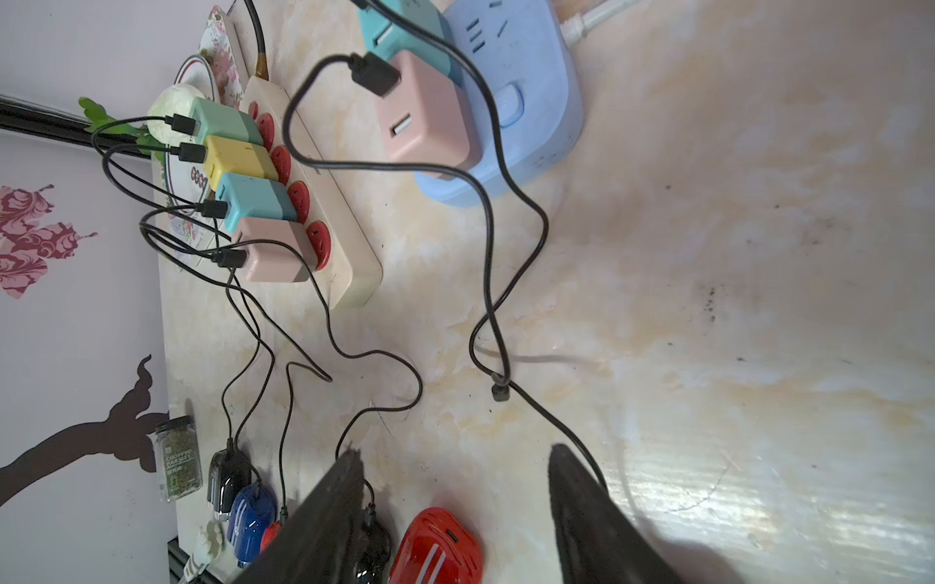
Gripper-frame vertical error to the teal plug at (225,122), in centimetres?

For the arm to point straight at the teal plug at (225,122), its up/down shift in the end effector's frame is 7.6 cm up.

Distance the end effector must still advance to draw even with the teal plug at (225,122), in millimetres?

About 242 mm.

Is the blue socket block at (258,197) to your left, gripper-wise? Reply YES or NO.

YES

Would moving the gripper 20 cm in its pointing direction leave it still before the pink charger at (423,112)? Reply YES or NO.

NO

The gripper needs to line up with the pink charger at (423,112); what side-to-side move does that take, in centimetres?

1.5 cm to the left or so.

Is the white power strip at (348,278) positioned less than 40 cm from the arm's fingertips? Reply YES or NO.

YES

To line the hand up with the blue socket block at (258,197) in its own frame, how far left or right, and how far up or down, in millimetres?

The gripper should go 152 mm to the left and 29 mm up.

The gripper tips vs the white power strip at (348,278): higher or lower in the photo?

In the photo, the gripper tips appear lower than the white power strip at (348,278).

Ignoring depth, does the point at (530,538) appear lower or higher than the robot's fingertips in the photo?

The point at (530,538) is lower in the photo.

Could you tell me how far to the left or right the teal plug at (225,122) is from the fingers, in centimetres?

Around 19.9 cm to the left.

